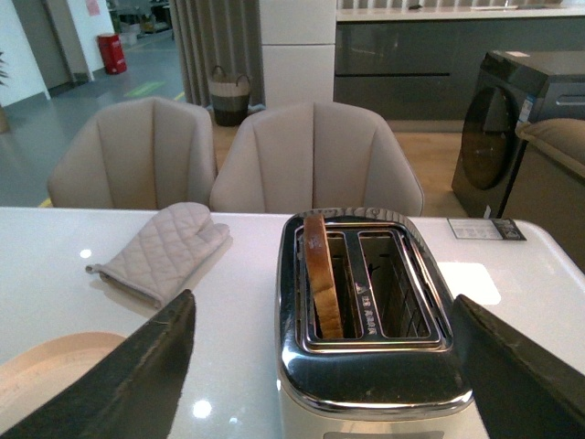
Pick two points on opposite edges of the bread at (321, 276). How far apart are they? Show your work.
Real size: about 2.0 cm
Opposite edges: (309, 279), (332, 275)
Size in the image = sqrt((332 - 309)^2 + (279 - 275)^2) = 23 px
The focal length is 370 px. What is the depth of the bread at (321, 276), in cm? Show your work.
Distance = focal length * real size / size in the image = 370 * 2.0 / 23 = 32.2 cm
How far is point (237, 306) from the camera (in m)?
0.572
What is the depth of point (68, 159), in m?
0.958
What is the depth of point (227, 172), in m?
0.868
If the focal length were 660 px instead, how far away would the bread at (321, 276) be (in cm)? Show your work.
Distance = focal length * real size / size in the image = 660 * 2.0 / 23 = 57.4 cm
